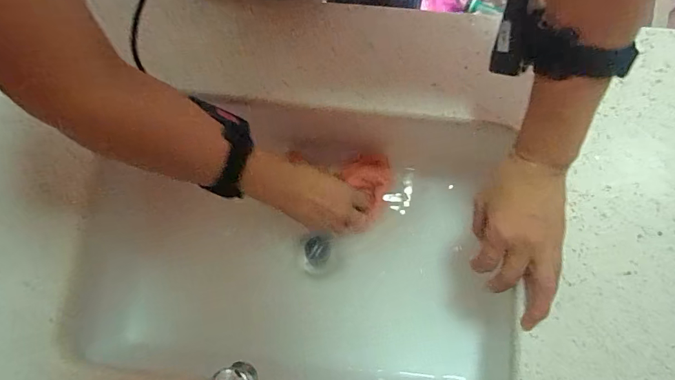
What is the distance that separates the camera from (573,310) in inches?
14.82

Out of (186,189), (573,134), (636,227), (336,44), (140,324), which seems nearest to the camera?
(573,134)

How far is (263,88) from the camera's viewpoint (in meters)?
0.467

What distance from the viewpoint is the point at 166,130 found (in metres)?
0.354

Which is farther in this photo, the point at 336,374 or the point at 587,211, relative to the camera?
the point at 336,374

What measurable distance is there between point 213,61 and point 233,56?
23mm

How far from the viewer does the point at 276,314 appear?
1.884 ft

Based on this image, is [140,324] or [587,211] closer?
[587,211]

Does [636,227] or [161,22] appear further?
[161,22]

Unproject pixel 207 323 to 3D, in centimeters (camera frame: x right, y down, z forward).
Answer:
(-16.9, 17.5, 56.0)

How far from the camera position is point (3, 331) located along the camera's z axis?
0.454 meters

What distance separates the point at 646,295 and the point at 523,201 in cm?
15.9

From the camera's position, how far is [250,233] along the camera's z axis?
1.946ft

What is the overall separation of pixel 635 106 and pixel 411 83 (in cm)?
23.6

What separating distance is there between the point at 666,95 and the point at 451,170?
0.245 meters

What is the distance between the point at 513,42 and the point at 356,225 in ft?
0.978

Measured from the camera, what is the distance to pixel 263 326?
56.9 cm

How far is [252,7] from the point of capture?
0.483 meters

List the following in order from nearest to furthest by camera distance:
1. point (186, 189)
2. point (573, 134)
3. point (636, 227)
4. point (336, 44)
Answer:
point (573, 134)
point (636, 227)
point (336, 44)
point (186, 189)

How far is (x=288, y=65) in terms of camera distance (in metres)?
0.466

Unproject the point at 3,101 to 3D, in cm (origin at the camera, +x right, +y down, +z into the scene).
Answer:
(-38.0, -10.1, 51.4)

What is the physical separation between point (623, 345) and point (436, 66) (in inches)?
13.12

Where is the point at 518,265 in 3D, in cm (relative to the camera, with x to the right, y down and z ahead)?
(16.7, 6.9, 36.8)
